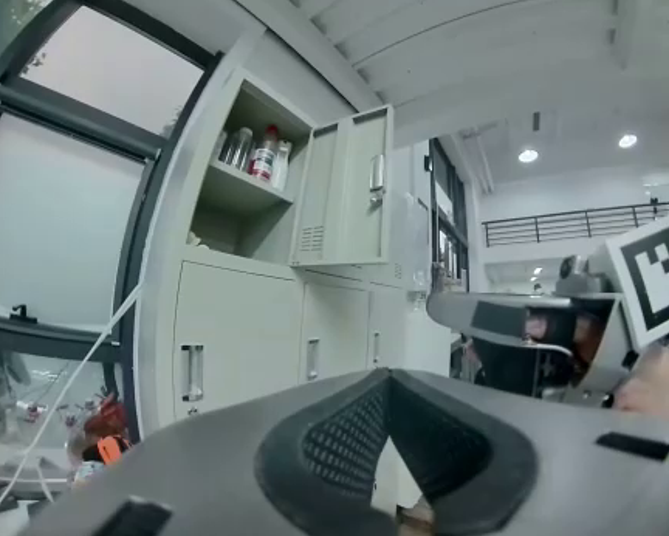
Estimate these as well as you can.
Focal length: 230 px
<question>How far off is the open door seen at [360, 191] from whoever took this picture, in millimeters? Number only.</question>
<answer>530</answer>
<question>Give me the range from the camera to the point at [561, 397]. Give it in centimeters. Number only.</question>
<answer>9.8</answer>
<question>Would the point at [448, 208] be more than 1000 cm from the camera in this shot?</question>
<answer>no</answer>
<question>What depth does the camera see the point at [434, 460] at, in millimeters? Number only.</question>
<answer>71</answer>
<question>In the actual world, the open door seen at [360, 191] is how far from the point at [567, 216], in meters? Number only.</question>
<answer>7.014</answer>
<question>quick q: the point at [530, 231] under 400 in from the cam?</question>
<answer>yes</answer>
